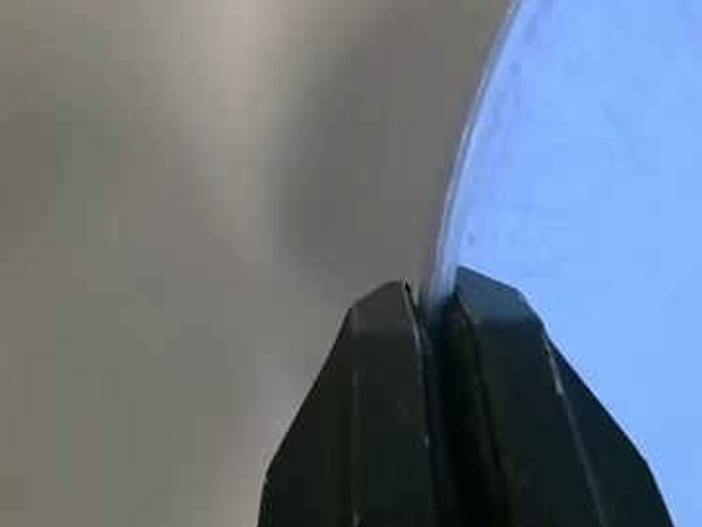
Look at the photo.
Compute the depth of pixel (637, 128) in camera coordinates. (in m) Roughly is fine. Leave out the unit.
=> 0.12
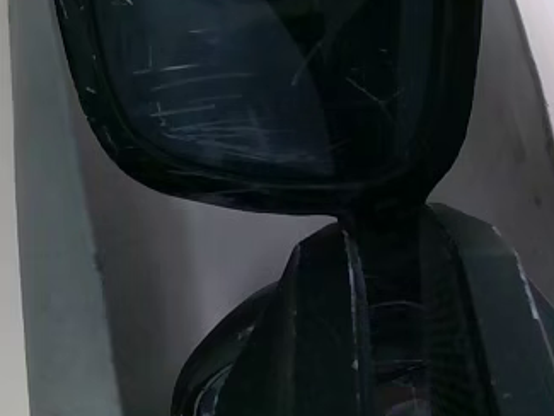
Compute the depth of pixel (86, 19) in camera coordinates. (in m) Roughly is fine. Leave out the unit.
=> 0.09
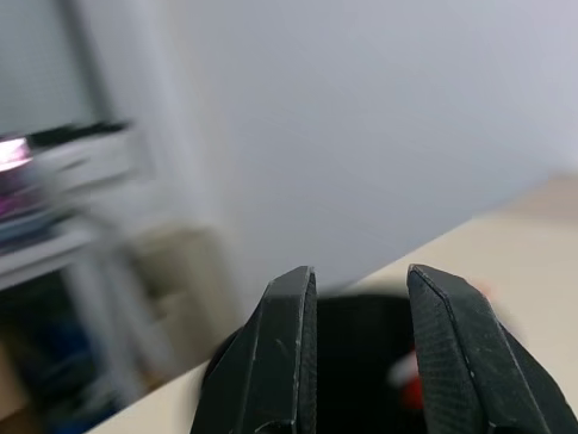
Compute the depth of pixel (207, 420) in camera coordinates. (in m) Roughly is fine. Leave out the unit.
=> 0.06
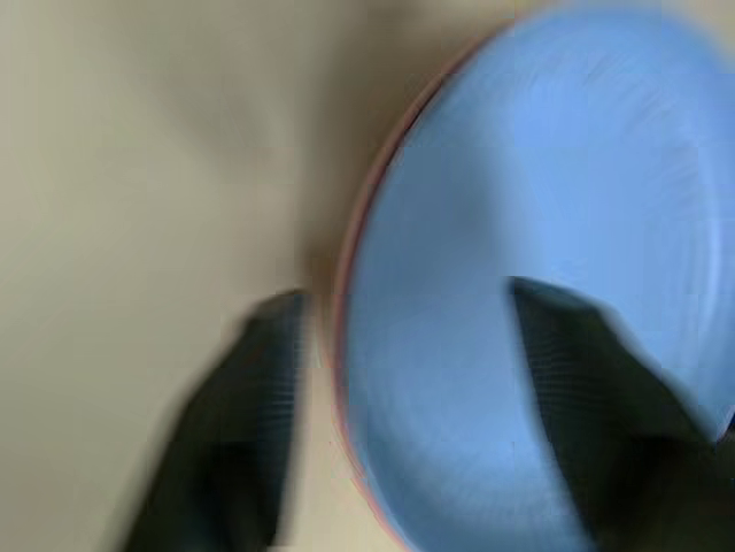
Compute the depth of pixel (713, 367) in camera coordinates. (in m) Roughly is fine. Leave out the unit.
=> 0.20
